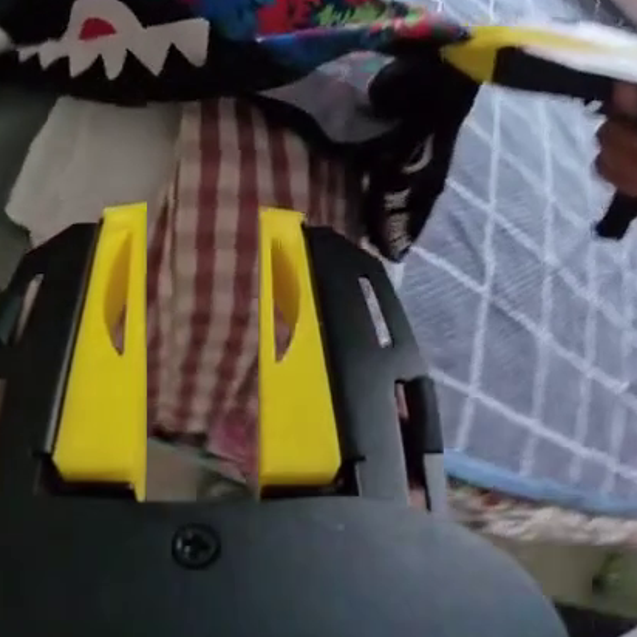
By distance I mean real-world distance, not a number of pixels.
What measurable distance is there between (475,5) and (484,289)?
0.743m

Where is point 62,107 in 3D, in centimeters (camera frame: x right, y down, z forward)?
(-16.5, -13.5, 22.6)

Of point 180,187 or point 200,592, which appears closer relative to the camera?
point 200,592

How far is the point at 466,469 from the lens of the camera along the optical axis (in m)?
0.579

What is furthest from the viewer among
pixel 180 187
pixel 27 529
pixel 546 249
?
pixel 546 249

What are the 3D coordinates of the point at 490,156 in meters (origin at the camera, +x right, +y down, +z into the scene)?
(0.313, -0.261, 0.711)

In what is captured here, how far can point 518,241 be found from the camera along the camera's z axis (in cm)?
70.6

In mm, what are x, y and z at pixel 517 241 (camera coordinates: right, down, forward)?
(338, -111, 703)

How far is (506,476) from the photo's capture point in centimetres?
62.3

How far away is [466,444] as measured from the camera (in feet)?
1.925

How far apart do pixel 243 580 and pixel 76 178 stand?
0.871 feet

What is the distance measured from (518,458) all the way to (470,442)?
122mm

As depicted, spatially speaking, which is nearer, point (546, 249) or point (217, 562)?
point (217, 562)

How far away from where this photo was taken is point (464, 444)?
58.5 centimetres

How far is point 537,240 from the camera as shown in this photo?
0.738m

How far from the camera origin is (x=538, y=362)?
686 mm

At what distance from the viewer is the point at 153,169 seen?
0.243 metres

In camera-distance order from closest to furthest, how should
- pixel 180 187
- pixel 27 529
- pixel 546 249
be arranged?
pixel 27 529 → pixel 180 187 → pixel 546 249

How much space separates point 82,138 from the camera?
0.762ft

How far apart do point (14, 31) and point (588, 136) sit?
1218 millimetres

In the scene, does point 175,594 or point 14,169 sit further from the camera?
point 14,169

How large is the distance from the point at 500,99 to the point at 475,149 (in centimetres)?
19.0

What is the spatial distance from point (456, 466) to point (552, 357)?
0.907ft
